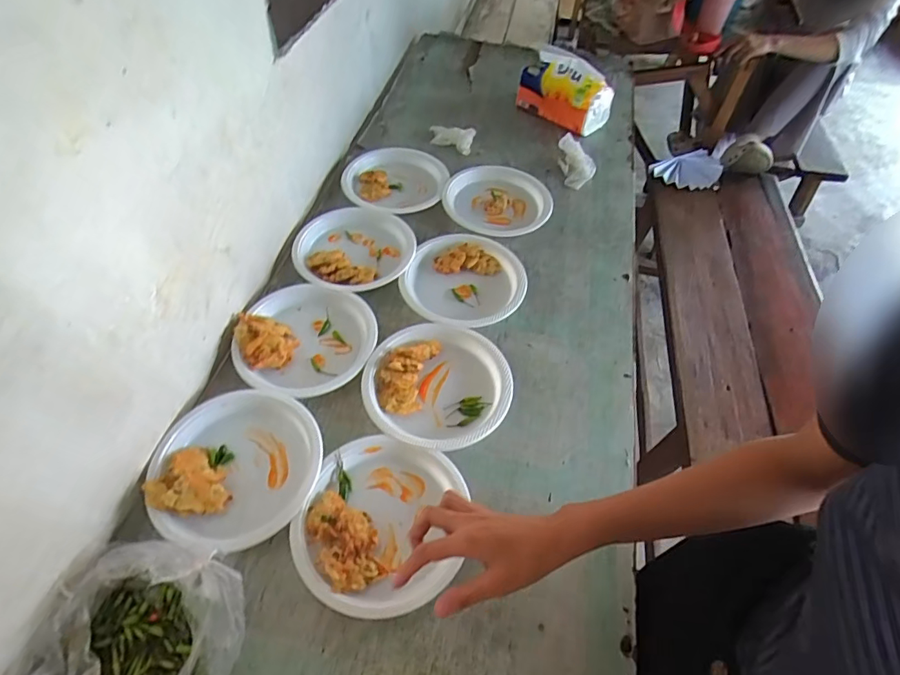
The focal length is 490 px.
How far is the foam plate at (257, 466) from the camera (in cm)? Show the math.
Opposite edges: (146, 472), (320, 471)
True size ~ 22.2 cm
Size in pixels = sqrt((320 - 146)**2 + (472 - 471)**2) = 174 px
Distance = focal length * true size / size in pixels = 490 * 22.2 / 174 = 62.5 cm
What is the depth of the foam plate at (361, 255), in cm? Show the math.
Opposite edges: (292, 248), (416, 248)
True size ~ 22.6 cm
Size in pixels = 416 - 292 = 124 px
Distance = focal length * true size / size in pixels = 490 * 22.6 / 124 = 89.3 cm
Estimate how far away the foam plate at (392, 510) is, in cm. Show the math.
Opposite edges: (378, 434), (378, 619)
True size ~ 22.1 cm
Size in pixels = 619 - 434 = 185 px
Distance = focal length * true size / size in pixels = 490 * 22.1 / 185 = 58.5 cm
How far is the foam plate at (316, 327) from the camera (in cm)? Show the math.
Opposite edges: (232, 340), (378, 340)
True size ~ 22.4 cm
Size in pixels = 378 - 232 = 146 px
Distance = focal length * true size / size in pixels = 490 * 22.4 / 146 = 75.2 cm
